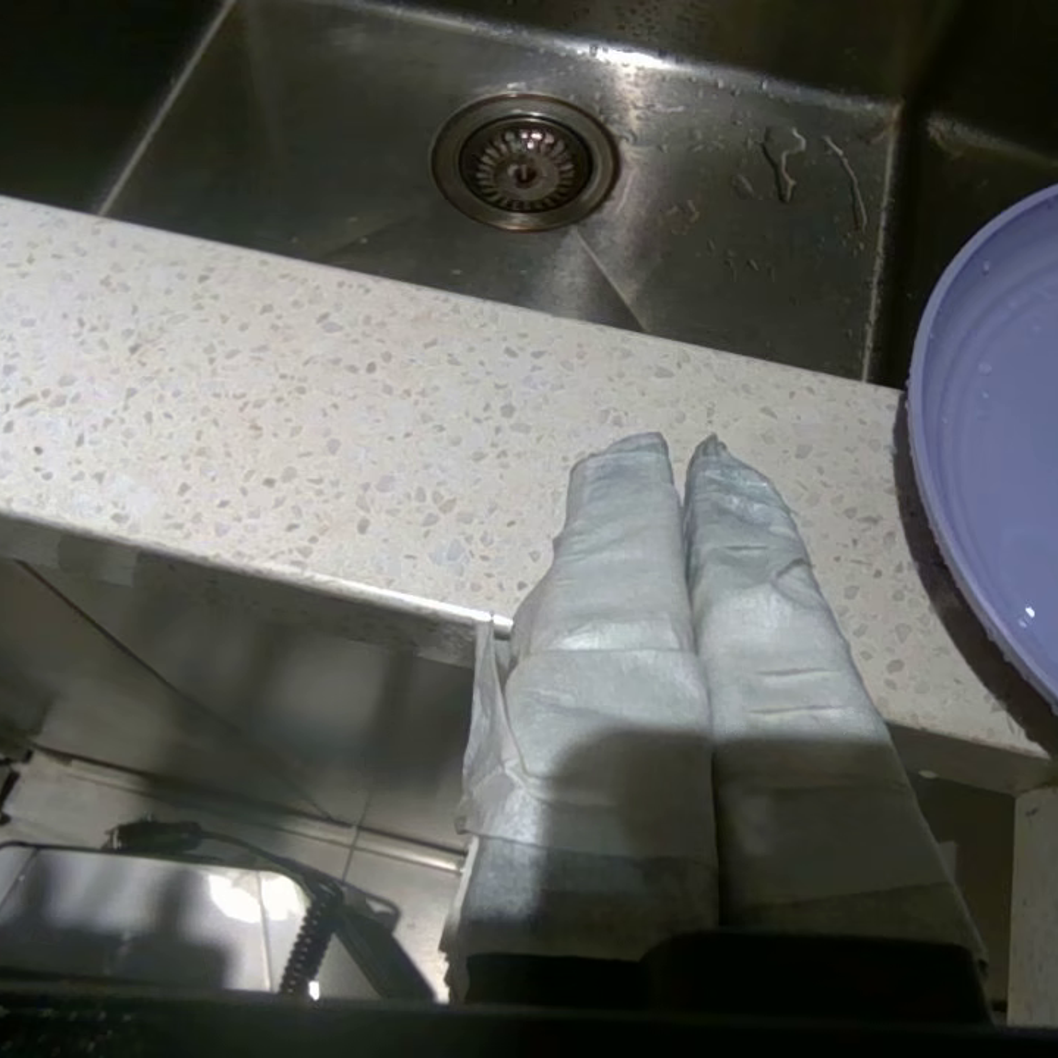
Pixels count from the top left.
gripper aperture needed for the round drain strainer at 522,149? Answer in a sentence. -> For the round drain strainer at 522,149, the width is 11.2 cm.
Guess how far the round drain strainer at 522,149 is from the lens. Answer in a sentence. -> The round drain strainer at 522,149 has a depth from the camera of 58.7 cm.
